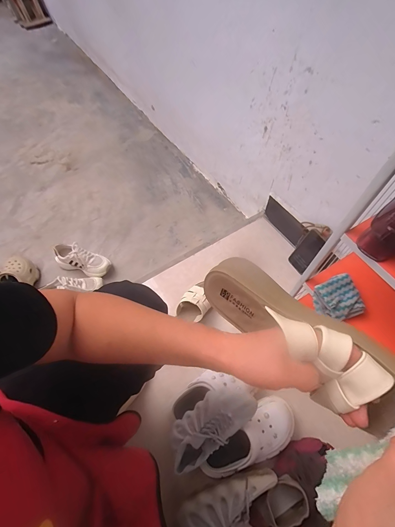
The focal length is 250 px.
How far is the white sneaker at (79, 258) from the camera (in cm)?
107.0
